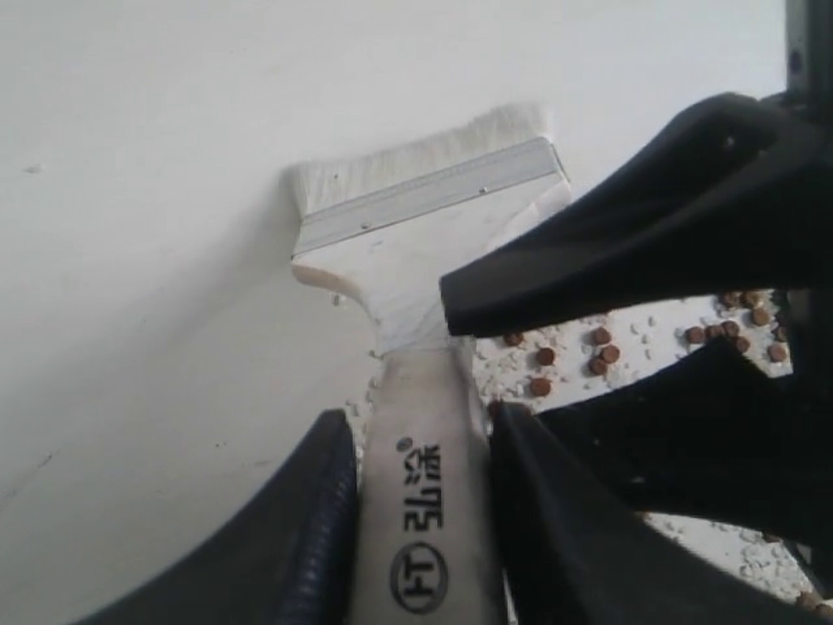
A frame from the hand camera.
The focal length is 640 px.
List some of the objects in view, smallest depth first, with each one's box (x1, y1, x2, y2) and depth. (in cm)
- brown pellet: [528, 378, 552, 397]; 26.4 cm
- brown pellet: [535, 348, 556, 366]; 26.7 cm
- brown pellet: [588, 358, 608, 376]; 27.0 cm
- brown pellet: [599, 345, 621, 365]; 27.2 cm
- brown pellet: [591, 327, 612, 345]; 27.3 cm
- brown pellet: [685, 327, 705, 345]; 27.9 cm
- brown pellet: [767, 344, 789, 363]; 28.4 cm
- brown pellet: [750, 307, 771, 327]; 28.7 cm
- brown pellet: [741, 292, 763, 309]; 28.7 cm
- brown pellet: [718, 292, 741, 309]; 28.7 cm

